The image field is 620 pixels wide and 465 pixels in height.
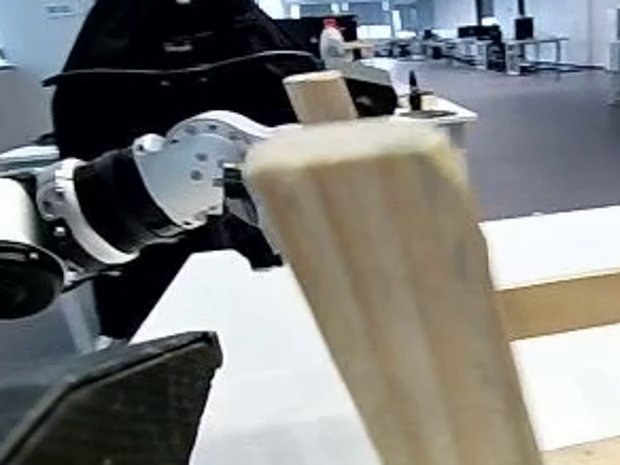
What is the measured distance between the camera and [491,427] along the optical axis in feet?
0.31

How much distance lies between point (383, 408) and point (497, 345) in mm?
20

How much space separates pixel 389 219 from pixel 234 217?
1.076 ft

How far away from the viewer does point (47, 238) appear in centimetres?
44.6

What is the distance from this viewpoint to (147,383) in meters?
0.09

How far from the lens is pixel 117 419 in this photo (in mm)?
80

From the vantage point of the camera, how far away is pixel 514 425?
95 millimetres

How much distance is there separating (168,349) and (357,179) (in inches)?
1.50

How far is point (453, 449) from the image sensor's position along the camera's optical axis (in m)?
0.10

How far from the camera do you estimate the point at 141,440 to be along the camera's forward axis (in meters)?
0.09

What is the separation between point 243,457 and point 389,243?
0.39m

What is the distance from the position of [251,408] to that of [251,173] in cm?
43.3

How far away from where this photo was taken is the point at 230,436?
18.21 inches

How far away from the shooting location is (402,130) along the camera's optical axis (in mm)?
83

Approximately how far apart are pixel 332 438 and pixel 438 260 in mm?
378

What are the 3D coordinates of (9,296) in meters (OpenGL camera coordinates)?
(-0.174, -0.041, -0.432)

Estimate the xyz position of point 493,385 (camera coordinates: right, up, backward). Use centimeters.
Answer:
(2.7, -2.3, -9.1)

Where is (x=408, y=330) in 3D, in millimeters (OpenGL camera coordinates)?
(14, -14, -89)
